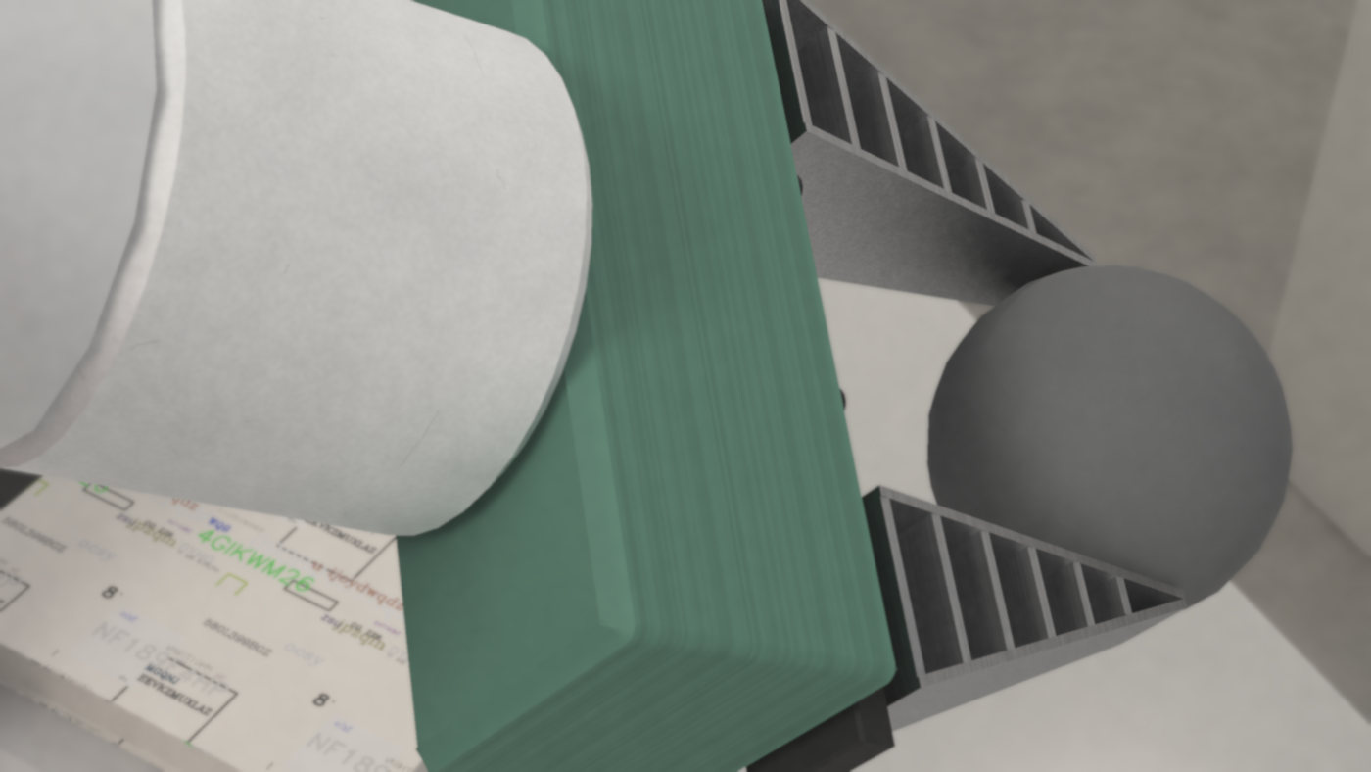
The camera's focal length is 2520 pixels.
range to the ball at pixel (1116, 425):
37cm.
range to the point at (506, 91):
30cm.
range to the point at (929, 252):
39cm.
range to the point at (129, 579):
68cm.
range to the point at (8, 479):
74cm.
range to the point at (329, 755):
64cm.
